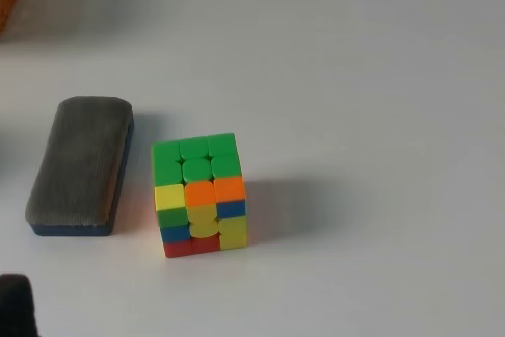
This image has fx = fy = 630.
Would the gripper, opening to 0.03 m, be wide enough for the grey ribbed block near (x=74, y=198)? No
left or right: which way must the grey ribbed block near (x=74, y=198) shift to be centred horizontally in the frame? Right
